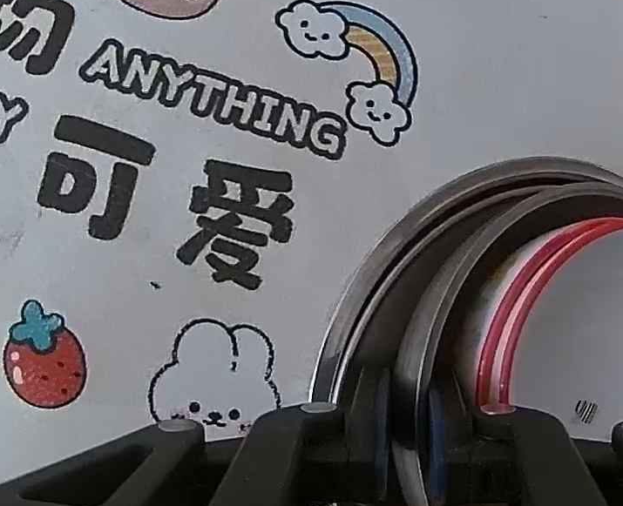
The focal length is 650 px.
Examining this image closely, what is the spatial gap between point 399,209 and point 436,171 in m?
0.019

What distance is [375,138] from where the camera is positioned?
8.33 inches

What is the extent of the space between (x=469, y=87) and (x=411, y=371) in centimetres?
12.3

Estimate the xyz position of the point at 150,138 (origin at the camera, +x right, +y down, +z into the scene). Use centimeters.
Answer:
(-5.0, -3.5, 19.4)

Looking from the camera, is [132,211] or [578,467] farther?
[132,211]

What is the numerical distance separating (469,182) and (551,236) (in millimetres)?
39

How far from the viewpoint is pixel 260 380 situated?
0.198m

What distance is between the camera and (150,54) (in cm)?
19.5

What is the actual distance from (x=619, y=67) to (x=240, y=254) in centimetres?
17.1

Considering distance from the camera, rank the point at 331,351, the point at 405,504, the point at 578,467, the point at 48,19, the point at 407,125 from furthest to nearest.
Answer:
the point at 407,125
the point at 48,19
the point at 331,351
the point at 405,504
the point at 578,467

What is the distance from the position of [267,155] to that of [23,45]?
0.288ft

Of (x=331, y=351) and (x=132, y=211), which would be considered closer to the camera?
(x=331, y=351)

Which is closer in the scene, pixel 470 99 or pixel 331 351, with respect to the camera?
pixel 331 351

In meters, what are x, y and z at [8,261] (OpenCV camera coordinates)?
(-0.092, 0.003, 0.182)

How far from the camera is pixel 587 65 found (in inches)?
9.26

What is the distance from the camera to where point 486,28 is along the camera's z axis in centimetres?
22.4

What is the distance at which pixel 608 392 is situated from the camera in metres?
0.164

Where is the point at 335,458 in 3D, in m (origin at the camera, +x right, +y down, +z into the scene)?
(0.003, 0.032, 0.098)

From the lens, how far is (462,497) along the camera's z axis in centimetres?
9.8

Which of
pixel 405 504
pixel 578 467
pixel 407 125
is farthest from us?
pixel 407 125

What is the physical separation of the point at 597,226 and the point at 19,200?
0.162m

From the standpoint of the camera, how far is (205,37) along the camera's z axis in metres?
0.200

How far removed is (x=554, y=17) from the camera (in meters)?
0.233
